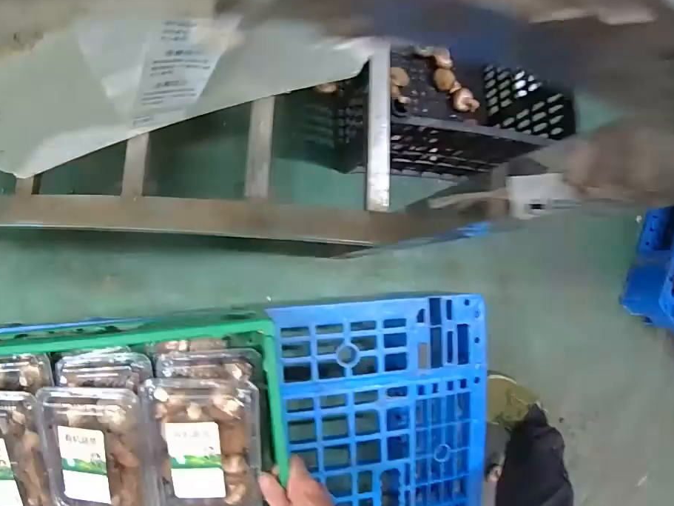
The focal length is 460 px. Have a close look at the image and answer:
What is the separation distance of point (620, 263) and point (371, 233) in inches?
33.79

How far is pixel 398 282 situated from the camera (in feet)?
2.93

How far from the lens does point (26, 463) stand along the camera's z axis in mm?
408

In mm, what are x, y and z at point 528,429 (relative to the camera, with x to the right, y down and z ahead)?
(387, 342, 799)

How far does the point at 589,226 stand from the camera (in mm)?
1005

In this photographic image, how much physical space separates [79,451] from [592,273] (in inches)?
44.07

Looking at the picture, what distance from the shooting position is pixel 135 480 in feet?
1.45

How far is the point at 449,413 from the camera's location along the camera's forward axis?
2.470ft

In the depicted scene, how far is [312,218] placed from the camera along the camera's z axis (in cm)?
51.8

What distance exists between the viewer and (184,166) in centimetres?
80.7

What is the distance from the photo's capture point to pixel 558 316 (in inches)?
38.76

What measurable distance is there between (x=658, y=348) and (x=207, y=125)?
1.33 meters

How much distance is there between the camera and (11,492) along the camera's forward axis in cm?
37.5

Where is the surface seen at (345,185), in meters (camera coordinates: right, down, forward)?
(0.017, -0.131, 0.877)

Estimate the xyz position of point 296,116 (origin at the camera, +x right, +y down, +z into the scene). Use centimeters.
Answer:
(-7.7, -26.7, 86.1)
